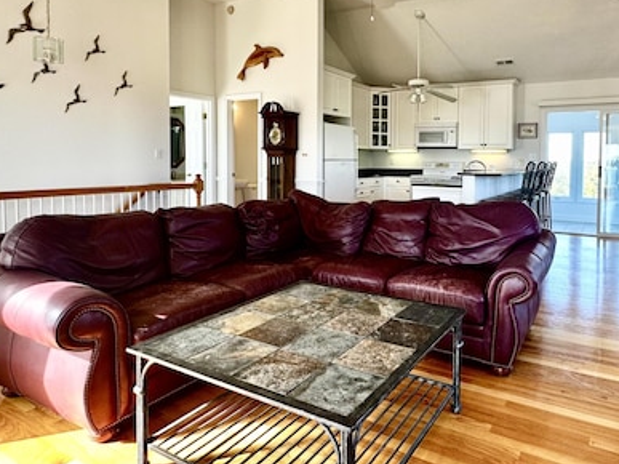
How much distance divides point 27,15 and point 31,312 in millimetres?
3676

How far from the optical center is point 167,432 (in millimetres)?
2298

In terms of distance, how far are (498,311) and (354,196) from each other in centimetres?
461

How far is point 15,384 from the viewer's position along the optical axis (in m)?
2.67

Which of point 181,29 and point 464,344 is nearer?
point 464,344

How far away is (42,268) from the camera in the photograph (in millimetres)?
2735

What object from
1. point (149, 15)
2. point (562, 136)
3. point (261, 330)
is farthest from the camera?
point (562, 136)

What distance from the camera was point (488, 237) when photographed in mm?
3367

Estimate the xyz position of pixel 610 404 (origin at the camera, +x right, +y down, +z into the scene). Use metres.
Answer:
(1.53, 0.88, 2.35)

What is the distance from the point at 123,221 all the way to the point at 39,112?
2.47 m

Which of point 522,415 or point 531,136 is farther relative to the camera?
point 531,136

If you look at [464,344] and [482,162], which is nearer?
[464,344]

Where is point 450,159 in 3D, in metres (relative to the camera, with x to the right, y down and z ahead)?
(2.50, -1.29, 8.56)

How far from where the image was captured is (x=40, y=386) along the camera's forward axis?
2495 mm

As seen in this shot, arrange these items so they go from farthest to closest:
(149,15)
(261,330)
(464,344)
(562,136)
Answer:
(562,136)
(149,15)
(464,344)
(261,330)

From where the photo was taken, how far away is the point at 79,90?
5325 mm

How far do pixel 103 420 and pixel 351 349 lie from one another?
1.15 metres

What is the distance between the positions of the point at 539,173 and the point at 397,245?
150 inches

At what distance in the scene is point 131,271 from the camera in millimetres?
3122

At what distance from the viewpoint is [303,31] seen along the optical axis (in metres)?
6.32

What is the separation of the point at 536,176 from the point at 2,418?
20.1ft

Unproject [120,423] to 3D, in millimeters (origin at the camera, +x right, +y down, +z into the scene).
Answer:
(-819, 852, 2390)

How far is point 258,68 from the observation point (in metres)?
6.75
